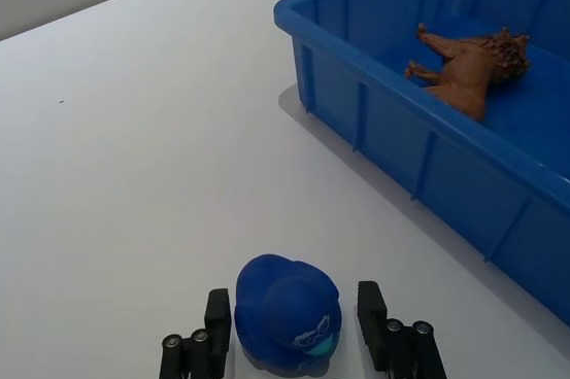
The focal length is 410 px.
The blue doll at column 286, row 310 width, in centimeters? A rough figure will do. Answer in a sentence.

Side to side, the width of the blue doll at column 286, row 310 is about 5 cm.

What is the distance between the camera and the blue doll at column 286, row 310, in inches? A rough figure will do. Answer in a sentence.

The camera sees the blue doll at column 286, row 310 at a depth of 6 in.

